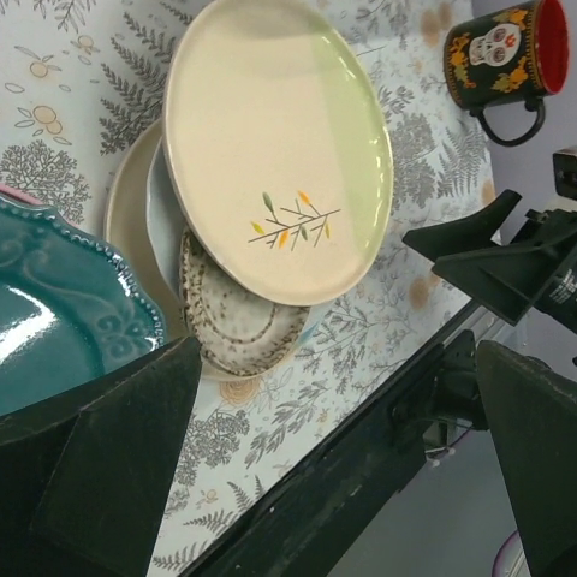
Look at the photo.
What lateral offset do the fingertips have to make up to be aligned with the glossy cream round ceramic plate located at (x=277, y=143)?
Left by 1.7 in
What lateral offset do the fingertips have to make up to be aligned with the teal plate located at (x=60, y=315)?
Left by 5.5 in
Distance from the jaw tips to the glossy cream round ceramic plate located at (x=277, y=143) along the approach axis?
7.8 in
